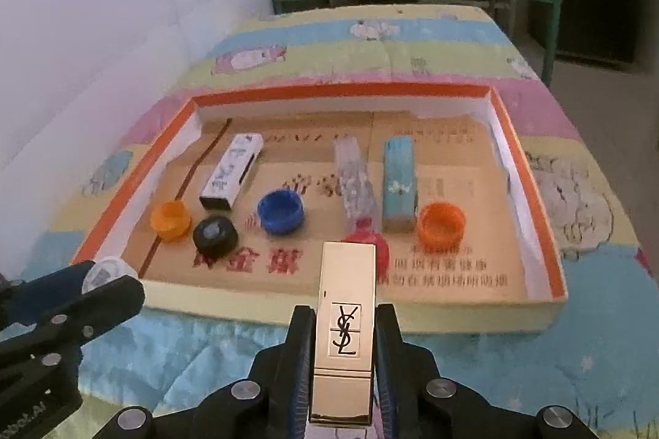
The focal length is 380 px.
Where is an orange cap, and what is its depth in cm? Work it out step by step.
Location: (440, 220)
Edge pixels: (417, 227), (464, 227)
Apparent size = 464 − 417 = 47 px
Physical size ≈ 3.0 cm
Depth = focal length × physical size ÷ apparent size = 380 × 3.0 ÷ 47 = 24.3 cm
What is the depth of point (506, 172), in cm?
26.4
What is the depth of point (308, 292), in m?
0.21
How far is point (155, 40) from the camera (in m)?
0.44
